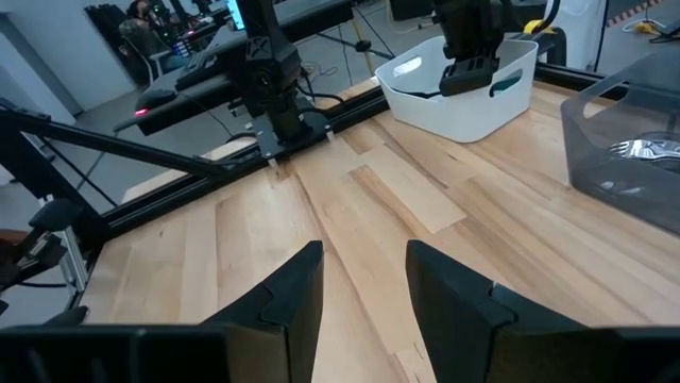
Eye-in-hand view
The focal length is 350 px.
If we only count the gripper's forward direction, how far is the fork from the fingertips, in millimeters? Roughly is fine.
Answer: approximately 197 mm
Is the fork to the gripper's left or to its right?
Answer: right
